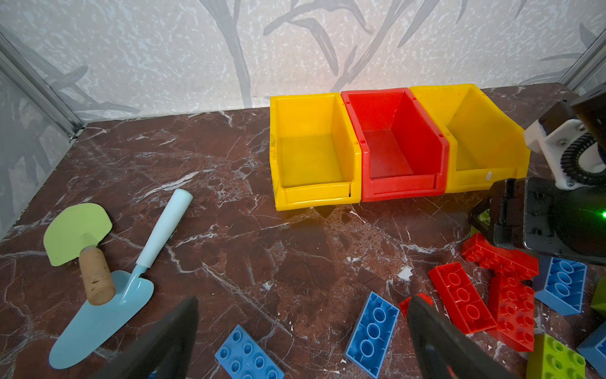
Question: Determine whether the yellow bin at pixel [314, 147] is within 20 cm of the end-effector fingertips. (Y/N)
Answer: N

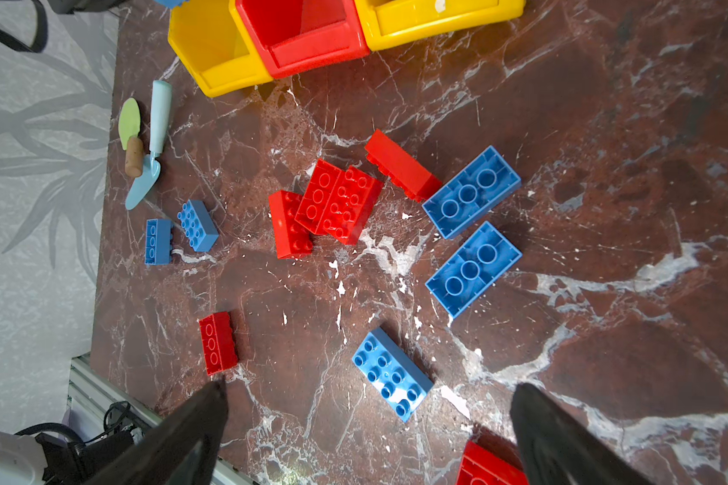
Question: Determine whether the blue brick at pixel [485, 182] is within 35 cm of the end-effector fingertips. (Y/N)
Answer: Y

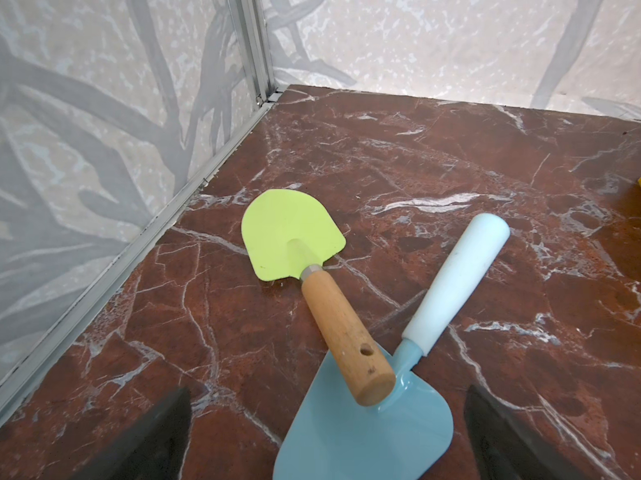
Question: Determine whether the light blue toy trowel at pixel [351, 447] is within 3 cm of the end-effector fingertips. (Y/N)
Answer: N

